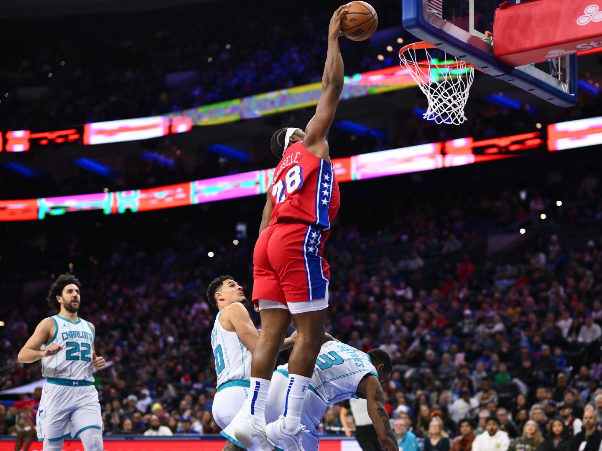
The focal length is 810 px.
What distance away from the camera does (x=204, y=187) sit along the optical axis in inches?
1149

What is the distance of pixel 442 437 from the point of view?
1209 centimetres

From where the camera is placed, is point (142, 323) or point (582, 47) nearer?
point (582, 47)

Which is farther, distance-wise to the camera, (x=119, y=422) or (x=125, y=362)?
(x=125, y=362)

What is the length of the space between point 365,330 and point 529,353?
16.6 ft

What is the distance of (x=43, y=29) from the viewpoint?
3437 centimetres

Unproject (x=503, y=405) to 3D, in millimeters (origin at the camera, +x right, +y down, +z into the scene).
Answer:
(3571, 3180, 14192)

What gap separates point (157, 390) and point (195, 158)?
47.0 ft

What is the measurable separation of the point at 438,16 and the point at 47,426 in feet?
16.9

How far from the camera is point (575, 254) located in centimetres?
1998

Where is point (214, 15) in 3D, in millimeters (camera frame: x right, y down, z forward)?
(-3497, -8533, 32854)

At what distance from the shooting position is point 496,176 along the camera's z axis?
2728 centimetres

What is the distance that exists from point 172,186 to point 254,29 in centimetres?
719

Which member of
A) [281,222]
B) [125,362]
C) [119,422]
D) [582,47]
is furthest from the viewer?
[125,362]

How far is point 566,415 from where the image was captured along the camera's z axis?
1212 centimetres

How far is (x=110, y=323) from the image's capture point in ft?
84.9

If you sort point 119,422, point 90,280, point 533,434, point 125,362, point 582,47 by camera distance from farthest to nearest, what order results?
1. point 90,280
2. point 125,362
3. point 119,422
4. point 533,434
5. point 582,47

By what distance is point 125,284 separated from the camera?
2922 cm

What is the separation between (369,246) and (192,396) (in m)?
9.99

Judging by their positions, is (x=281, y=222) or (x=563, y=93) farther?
(x=563, y=93)

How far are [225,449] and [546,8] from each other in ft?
14.2

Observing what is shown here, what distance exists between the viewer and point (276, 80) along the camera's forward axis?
2743cm

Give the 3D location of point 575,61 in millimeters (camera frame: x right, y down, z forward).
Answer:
(2541, -1523, 7441)
